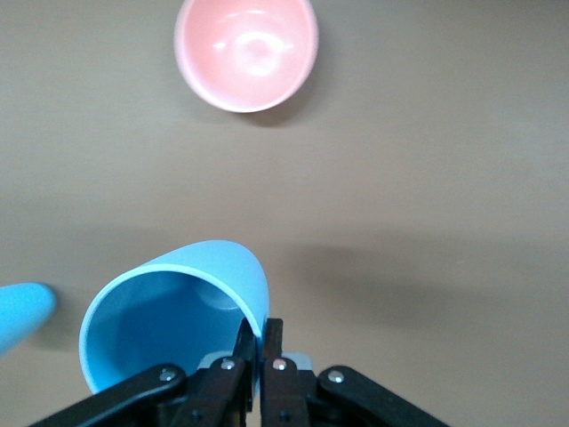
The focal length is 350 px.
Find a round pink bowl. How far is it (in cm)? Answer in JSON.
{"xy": [245, 52], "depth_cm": 37.3}
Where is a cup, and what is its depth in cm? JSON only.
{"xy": [174, 310], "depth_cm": 23.2}
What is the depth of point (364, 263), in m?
0.410
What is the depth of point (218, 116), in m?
0.397
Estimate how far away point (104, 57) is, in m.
0.397
